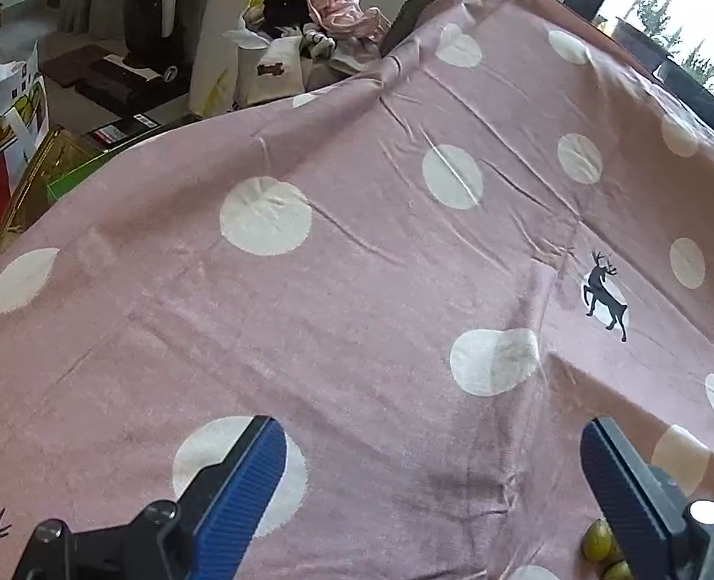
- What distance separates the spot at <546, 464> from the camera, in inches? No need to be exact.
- 10in.
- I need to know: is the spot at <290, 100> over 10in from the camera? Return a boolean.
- True
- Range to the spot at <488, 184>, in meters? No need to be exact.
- 0.41m.
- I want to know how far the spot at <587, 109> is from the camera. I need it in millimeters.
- 467mm.
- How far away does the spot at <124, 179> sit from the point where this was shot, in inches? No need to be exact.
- 12in.
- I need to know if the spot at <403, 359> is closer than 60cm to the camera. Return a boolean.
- True
